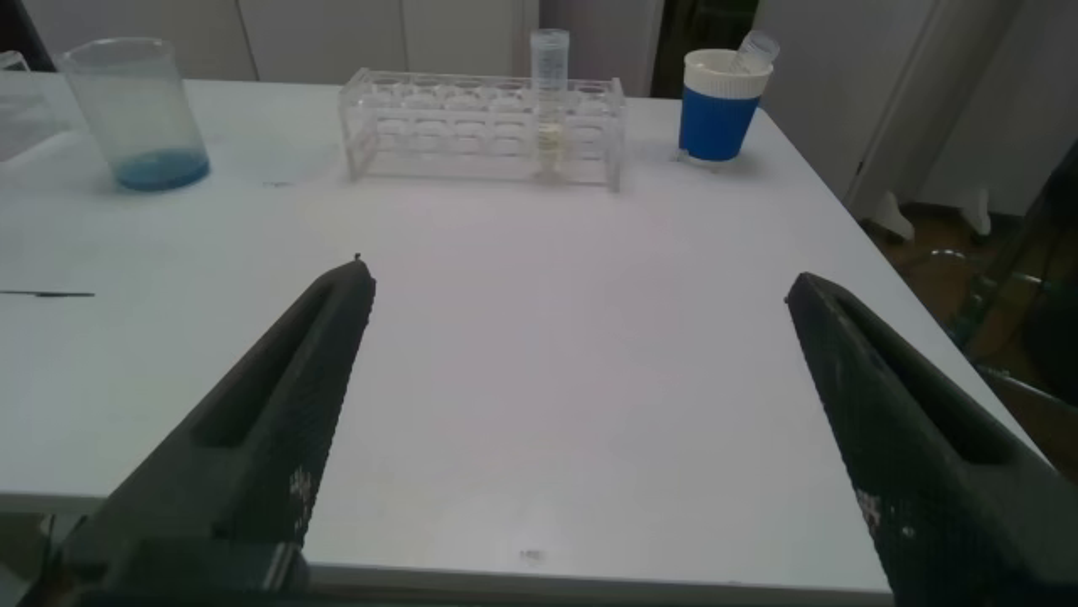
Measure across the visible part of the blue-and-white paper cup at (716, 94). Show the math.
Physical size: about 10.1 cm
Opposite edges: (692, 155), (734, 50)
Size in pixels = sqrt((734 - 692)^2 + (155 - 50)^2) = 113 px
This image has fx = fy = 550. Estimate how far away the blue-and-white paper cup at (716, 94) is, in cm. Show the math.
Depth = focal length * physical size / size in pixels = 550 * 10.1 / 113 = 49.2 cm
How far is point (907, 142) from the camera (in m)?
1.563
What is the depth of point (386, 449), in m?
0.270
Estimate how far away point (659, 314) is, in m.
0.356
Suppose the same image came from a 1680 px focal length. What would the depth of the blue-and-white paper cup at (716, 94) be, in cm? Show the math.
Depth = focal length * physical size / size in pixels = 1680 * 10.1 / 113 = 150.2 cm
